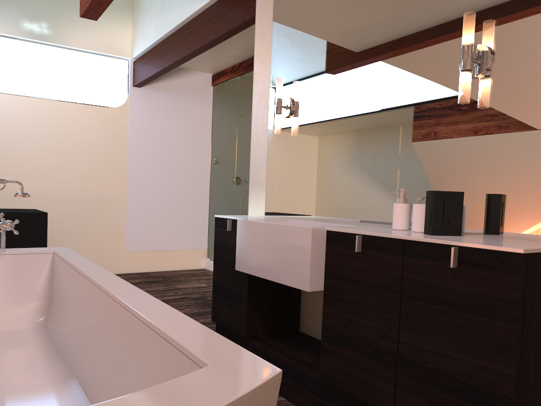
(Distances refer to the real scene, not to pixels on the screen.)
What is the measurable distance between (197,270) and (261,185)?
3.11 m

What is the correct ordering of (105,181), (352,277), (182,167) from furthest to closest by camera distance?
(182,167)
(105,181)
(352,277)

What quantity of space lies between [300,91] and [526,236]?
154 centimetres

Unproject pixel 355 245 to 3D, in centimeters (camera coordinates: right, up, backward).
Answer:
(33, -9, -181)

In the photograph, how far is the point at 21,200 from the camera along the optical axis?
193 inches

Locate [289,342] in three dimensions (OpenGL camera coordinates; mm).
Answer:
(99, -641, -2479)

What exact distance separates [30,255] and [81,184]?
3051 millimetres

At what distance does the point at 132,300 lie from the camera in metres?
1.36

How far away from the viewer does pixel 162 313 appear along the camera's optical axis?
123 centimetres

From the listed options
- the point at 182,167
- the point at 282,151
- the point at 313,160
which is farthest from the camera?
the point at 182,167

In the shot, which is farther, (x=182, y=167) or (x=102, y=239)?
(x=182, y=167)

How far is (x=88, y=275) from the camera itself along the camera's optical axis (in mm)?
1728

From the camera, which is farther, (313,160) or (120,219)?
(120,219)

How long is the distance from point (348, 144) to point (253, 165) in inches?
37.3

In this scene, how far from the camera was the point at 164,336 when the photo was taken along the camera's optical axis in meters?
1.06

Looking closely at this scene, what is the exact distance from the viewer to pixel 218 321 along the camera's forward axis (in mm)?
2787

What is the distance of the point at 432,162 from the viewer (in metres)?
1.95

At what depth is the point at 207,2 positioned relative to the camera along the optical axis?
3.84 meters

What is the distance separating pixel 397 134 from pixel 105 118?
412 cm

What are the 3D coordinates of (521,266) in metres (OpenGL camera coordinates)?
(0.68, -0.12, -1.27)

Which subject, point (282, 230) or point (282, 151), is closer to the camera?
point (282, 230)

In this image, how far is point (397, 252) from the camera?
1640 mm

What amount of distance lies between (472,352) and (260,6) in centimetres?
263
